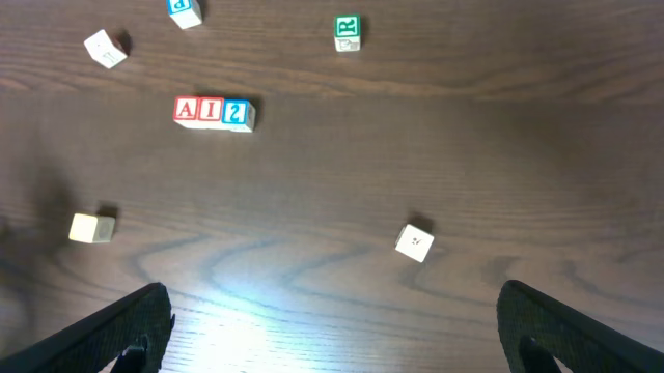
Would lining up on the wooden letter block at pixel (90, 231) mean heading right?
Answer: no
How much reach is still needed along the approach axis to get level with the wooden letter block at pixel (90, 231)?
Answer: 26 centimetres
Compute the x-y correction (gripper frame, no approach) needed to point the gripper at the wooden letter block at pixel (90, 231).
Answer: left by 28 centimetres; down by 14 centimetres
